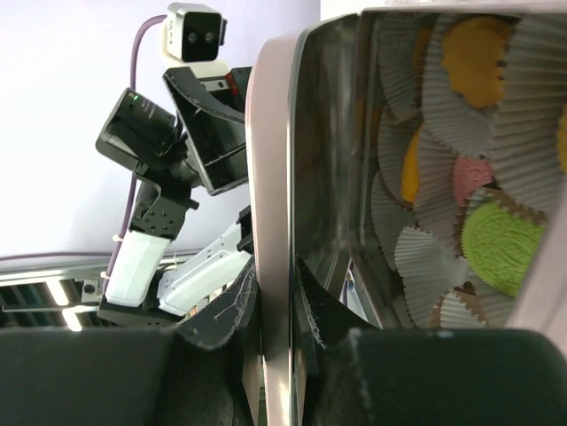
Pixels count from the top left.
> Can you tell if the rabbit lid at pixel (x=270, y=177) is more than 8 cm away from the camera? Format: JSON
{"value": true}
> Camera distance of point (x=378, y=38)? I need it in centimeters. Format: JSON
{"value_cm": 22.2}
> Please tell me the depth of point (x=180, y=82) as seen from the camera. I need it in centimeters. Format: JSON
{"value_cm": 25.8}
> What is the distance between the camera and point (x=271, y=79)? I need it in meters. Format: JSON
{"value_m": 0.098}
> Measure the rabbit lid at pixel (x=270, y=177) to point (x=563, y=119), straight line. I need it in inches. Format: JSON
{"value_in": 4.4}
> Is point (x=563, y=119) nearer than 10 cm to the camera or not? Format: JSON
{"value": false}
